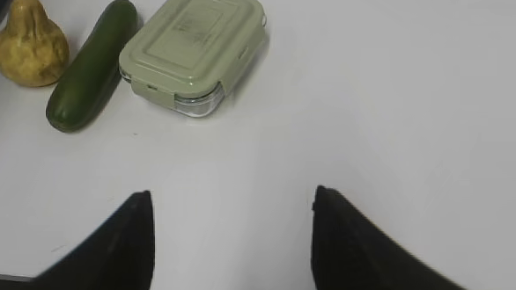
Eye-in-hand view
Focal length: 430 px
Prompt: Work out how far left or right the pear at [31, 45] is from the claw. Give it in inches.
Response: left 7.3 in

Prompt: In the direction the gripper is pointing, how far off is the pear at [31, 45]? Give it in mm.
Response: 314 mm

